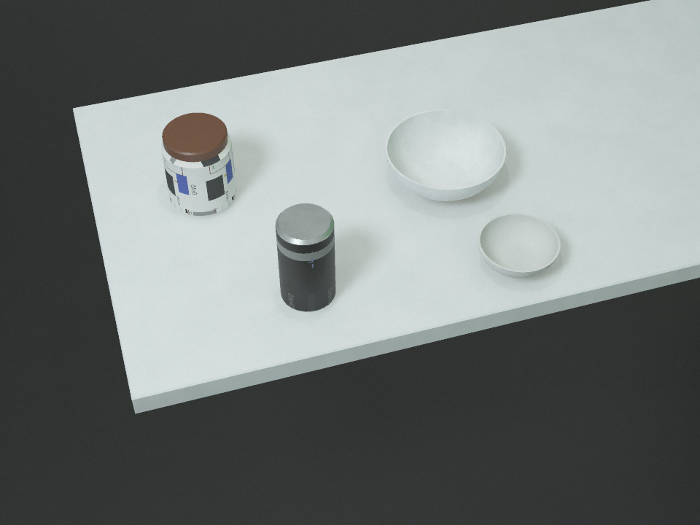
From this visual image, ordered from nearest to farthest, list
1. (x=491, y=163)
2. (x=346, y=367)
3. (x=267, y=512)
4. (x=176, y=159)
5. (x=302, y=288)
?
(x=302, y=288)
(x=176, y=159)
(x=491, y=163)
(x=267, y=512)
(x=346, y=367)

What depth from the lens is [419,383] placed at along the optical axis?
2060 mm

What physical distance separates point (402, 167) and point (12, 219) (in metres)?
1.195

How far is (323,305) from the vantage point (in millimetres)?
1306

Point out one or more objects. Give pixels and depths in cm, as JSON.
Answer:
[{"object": "can", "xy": [306, 257], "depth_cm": 123.6}]

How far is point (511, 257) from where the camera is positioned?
1.363 metres

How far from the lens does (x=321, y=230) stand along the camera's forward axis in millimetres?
1232

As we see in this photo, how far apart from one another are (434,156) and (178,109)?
0.372 meters

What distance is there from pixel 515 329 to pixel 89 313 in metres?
0.832

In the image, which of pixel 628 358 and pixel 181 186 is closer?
pixel 181 186

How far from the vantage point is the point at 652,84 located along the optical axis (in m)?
1.598

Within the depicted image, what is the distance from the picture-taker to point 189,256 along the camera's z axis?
1.374 meters

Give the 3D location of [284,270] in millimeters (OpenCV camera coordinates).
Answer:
(-75, 9, 1269)

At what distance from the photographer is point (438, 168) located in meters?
1.474

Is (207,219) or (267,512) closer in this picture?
(207,219)

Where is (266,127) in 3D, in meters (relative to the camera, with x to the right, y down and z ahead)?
(-0.116, -0.188, 1.539)

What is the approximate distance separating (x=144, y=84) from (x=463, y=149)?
137.7cm

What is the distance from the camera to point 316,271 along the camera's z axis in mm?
1257
